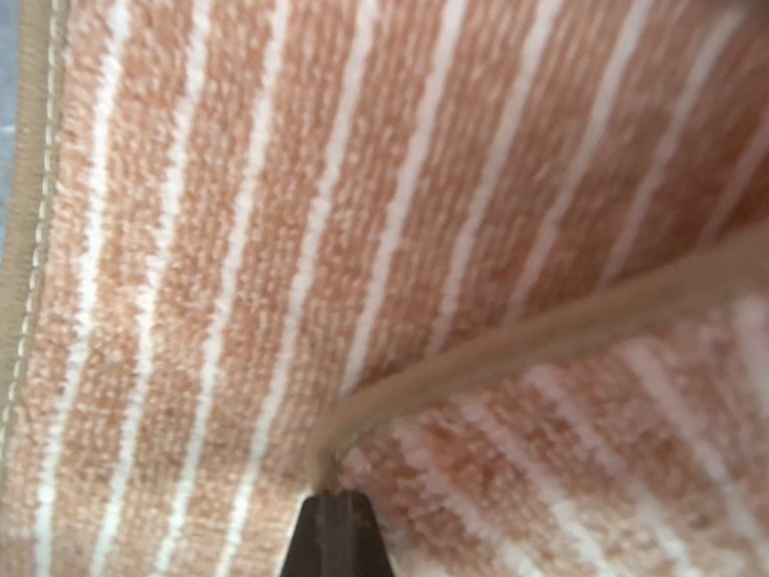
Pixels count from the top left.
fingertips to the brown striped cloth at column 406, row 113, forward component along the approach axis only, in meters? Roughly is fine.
0.02 m
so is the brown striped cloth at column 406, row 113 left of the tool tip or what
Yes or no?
no
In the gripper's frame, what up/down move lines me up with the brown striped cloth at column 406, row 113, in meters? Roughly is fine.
up 0.07 m
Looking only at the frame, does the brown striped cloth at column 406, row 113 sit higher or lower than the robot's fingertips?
higher
